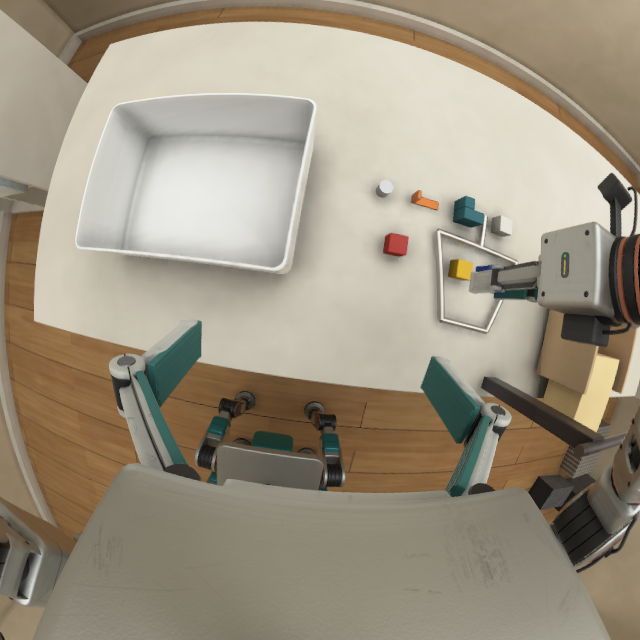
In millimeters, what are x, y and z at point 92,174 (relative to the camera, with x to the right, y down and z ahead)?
(-312, -199, 264)

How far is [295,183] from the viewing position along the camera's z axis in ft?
1.315

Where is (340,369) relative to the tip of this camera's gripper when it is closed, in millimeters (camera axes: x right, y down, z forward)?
(34, 57, 278)

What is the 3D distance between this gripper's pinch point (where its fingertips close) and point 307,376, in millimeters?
285

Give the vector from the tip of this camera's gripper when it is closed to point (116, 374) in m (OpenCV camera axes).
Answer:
(-0.081, 0.000, -0.077)

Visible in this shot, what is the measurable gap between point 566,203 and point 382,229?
1.577ft

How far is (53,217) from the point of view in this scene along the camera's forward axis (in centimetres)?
37.4

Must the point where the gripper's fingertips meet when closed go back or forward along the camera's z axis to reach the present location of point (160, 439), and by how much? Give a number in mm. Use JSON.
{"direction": "back", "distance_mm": 100}

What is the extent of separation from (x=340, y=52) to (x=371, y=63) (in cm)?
6.4

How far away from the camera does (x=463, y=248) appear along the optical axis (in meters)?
0.435

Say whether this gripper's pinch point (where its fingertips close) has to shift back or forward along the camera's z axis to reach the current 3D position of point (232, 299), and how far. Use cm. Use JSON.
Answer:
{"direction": "forward", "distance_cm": 25.3}

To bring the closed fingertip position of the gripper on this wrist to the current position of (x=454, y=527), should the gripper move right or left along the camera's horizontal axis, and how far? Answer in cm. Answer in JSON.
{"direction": "right", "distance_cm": 2.8}

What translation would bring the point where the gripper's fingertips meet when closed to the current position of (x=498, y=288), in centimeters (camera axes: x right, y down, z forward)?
(18.0, -5.4, 7.4)

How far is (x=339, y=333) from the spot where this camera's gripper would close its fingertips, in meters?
0.272

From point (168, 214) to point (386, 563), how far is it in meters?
0.489

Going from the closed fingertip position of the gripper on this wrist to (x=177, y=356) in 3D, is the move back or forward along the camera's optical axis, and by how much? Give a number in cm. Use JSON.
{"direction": "back", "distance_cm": 4.0}

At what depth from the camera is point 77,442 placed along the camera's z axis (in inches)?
48.67

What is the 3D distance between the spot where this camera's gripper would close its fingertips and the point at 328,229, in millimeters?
296

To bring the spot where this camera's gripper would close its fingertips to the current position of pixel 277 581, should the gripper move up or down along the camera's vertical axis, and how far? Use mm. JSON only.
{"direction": "down", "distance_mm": 16}

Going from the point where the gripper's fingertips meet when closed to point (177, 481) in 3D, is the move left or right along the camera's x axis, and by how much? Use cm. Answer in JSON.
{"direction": "left", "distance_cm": 2.5}
